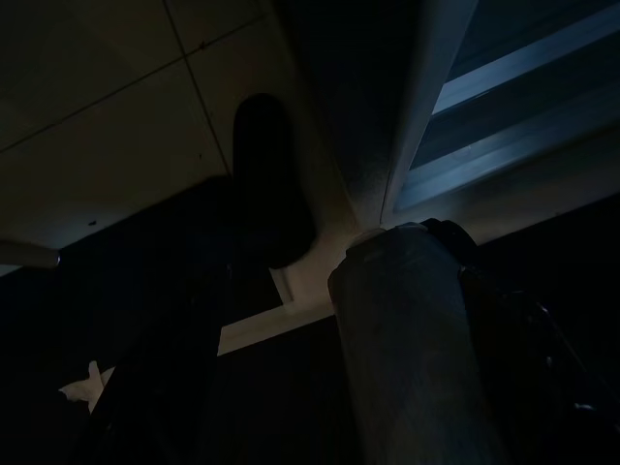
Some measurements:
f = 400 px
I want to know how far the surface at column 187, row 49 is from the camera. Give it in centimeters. 49.6 cm from the camera.
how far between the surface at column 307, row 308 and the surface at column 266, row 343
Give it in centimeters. Looks like 6.0 cm.
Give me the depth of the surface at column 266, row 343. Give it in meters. Estimated at 0.443 m.
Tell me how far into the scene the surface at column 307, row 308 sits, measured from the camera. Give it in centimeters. Depth: 44.4 cm.
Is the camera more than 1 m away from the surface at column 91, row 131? Nope.
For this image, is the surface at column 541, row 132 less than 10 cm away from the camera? Nope.
